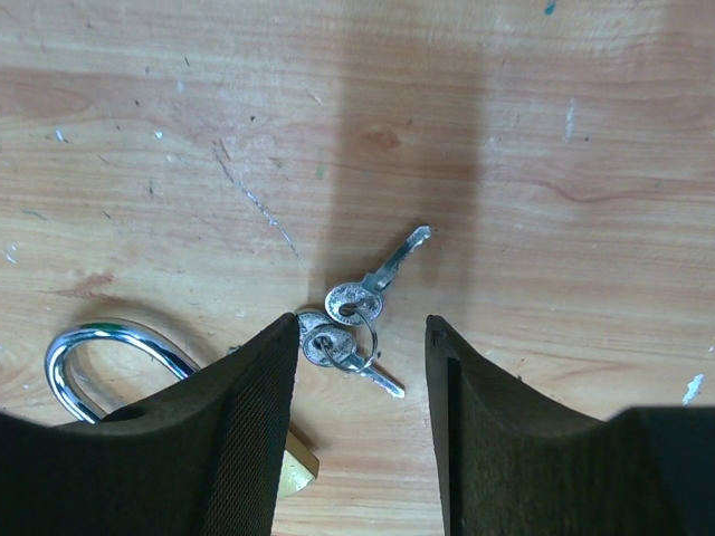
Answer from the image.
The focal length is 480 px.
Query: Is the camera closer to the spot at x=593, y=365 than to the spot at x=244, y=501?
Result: nope
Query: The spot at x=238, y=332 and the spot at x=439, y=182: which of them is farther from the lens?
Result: the spot at x=238, y=332
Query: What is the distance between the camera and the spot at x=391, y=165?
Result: 13.7 cm
